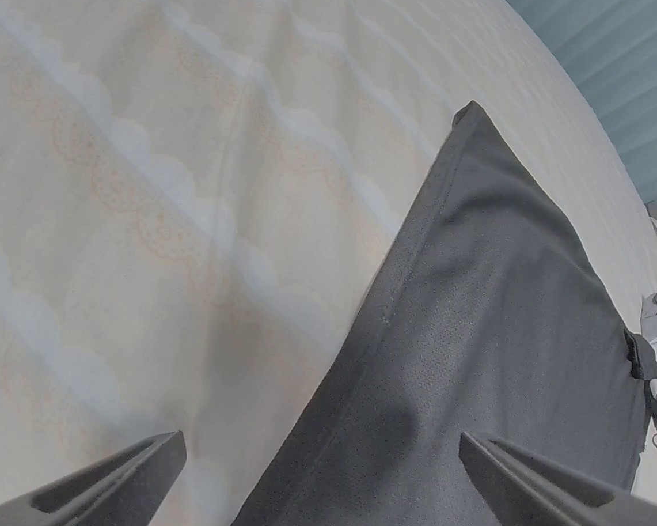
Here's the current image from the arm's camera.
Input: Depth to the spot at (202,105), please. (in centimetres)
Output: It's about 13.0cm away.
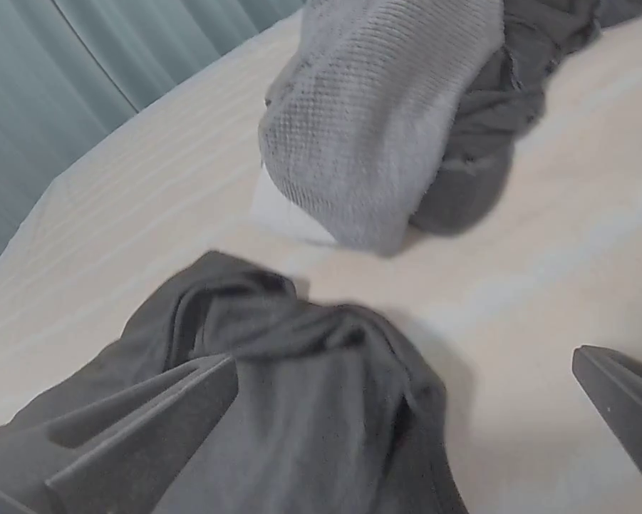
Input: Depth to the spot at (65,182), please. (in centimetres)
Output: It's about 104.2cm away.
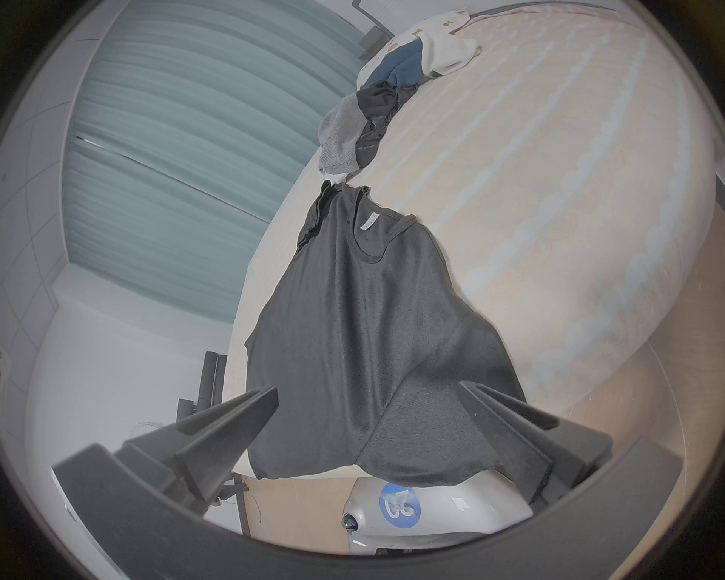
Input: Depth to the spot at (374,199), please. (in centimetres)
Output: It's about 29.2cm away.
